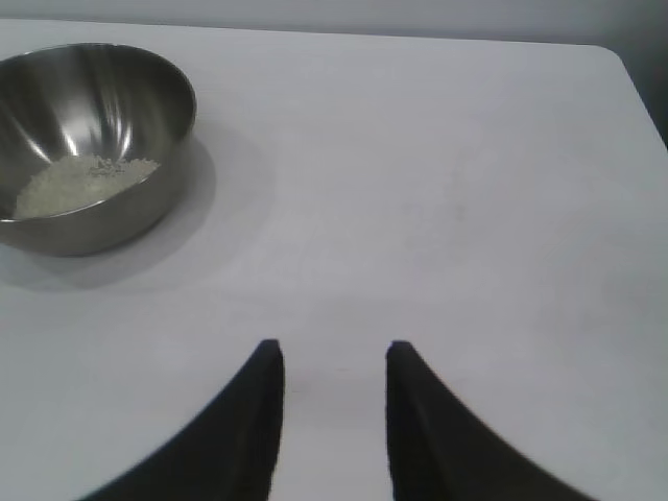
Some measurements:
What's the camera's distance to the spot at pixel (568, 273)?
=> 40.8 cm
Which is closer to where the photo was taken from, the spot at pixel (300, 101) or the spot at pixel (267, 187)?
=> The spot at pixel (267, 187)
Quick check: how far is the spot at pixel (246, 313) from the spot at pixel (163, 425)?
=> 9.1 cm
